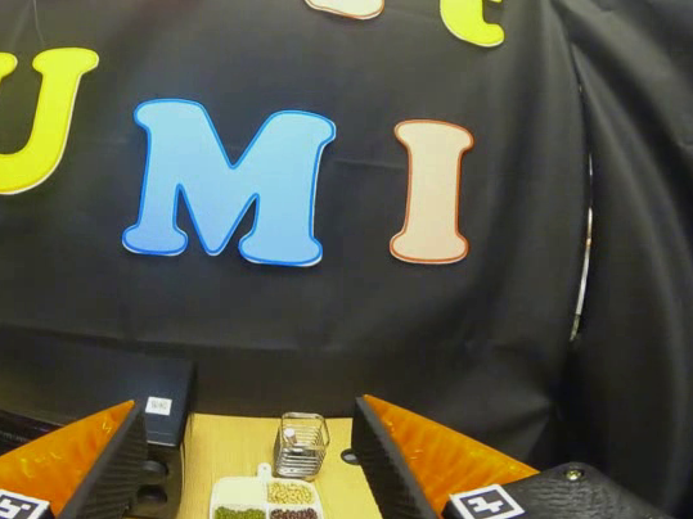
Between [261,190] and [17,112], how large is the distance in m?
0.487

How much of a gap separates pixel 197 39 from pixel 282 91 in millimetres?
197

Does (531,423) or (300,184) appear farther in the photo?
(531,423)

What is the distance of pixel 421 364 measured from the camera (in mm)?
847

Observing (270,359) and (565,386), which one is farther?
(565,386)

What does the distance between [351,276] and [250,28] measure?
566 millimetres

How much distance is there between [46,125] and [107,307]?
1.285ft

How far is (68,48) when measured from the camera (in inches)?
20.56

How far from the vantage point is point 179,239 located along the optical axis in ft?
2.164

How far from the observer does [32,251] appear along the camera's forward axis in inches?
22.41

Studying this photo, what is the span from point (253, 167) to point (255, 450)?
567 mm

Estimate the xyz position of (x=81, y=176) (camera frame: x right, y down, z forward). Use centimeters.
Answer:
(-44.4, -16.0, 58.2)

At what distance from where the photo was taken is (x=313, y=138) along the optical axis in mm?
712

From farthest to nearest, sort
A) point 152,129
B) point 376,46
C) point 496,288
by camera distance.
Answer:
point 496,288 → point 376,46 → point 152,129

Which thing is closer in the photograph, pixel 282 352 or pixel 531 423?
pixel 282 352

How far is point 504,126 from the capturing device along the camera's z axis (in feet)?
2.770

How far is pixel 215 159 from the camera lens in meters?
0.659

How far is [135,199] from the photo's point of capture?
62.3 cm

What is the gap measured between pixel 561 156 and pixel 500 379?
609 mm

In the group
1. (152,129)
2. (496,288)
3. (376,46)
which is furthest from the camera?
(496,288)

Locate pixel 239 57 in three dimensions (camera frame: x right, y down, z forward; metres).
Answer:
(-0.175, -0.417, 0.646)

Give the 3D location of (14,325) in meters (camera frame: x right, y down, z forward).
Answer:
(-0.601, 0.156, 0.574)

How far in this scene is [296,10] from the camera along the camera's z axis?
67.0 centimetres
